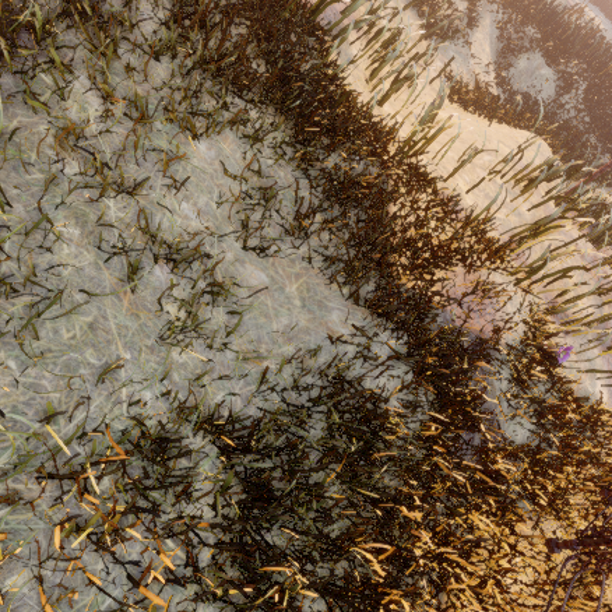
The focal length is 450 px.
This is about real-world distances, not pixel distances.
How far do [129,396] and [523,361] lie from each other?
663 cm

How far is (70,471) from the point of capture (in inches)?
107

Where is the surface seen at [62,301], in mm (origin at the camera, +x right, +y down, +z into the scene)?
(-1905, -35, 3348)

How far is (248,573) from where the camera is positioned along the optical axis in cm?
341

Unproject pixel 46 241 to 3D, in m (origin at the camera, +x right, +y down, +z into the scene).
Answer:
(-2.08, -0.51, 3.44)

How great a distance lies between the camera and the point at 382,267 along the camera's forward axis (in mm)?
6399

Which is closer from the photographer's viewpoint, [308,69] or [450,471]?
[450,471]

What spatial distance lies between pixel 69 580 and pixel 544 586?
6.48 meters

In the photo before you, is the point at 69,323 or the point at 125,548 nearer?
the point at 125,548

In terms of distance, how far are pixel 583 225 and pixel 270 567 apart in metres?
11.9

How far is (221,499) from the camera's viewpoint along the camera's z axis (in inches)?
144

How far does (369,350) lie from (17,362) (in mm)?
3873

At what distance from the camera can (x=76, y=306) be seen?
3.21 meters

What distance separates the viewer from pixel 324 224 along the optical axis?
6.78 metres

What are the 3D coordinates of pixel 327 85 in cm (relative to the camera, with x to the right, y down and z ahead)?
(35, -391, 821)

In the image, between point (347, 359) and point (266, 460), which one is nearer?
point (266, 460)

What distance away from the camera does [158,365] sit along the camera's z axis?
12.4 feet

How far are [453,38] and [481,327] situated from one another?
1193cm

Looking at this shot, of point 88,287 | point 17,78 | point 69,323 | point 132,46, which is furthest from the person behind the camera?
point 132,46

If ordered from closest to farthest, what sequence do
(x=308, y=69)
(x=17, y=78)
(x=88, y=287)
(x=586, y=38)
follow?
1. (x=88, y=287)
2. (x=17, y=78)
3. (x=308, y=69)
4. (x=586, y=38)

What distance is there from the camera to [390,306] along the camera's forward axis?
19.2 feet

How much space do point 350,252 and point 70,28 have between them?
168 inches

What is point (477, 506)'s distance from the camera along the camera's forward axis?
609 cm
